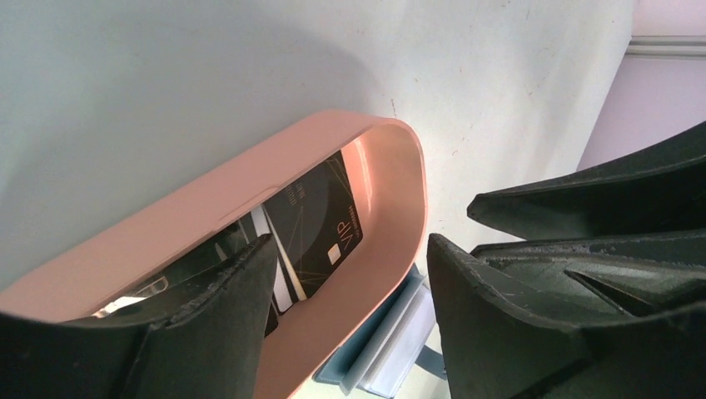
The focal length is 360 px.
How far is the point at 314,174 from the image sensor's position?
0.177 m

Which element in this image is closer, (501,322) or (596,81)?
(501,322)

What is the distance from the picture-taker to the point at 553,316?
0.068m

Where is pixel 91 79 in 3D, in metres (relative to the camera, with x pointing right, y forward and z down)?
(-0.082, 0.111, -0.038)

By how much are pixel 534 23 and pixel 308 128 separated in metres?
0.300

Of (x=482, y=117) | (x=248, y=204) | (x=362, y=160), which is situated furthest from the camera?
(x=482, y=117)

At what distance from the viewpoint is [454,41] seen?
251 mm

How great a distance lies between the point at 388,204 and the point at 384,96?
2.55 inches

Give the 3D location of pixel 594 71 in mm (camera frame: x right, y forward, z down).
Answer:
(373, 553, -202)

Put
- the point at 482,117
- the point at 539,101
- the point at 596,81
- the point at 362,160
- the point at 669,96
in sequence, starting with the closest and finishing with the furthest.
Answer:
1. the point at 362,160
2. the point at 482,117
3. the point at 539,101
4. the point at 596,81
5. the point at 669,96

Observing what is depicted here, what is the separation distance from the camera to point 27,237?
0.364 feet

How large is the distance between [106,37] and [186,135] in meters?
0.039

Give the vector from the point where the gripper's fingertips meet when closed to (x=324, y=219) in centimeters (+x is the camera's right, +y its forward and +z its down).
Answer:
(-1.5, 4.3, -0.8)

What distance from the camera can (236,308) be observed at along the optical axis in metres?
0.100

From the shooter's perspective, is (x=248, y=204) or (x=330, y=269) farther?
(x=330, y=269)

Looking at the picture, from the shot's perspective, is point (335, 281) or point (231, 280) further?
point (335, 281)

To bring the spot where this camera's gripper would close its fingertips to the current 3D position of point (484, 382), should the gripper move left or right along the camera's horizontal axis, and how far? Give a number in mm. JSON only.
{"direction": "right", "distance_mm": 33}

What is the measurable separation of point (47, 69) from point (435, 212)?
0.263m

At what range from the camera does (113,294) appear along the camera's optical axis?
9.2 cm

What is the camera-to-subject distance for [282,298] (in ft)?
0.609

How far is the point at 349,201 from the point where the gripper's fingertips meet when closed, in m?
0.059

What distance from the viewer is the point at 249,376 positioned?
4.36 inches

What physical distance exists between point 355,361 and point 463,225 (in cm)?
17.6

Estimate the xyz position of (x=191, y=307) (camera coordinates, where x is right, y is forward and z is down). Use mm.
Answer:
(-35, 77, 23)

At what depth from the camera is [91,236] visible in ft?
0.406

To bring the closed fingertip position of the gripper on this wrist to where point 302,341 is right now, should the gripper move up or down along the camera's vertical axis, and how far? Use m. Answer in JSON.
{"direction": "down", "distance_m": 0.054}

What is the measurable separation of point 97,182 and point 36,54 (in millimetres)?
41
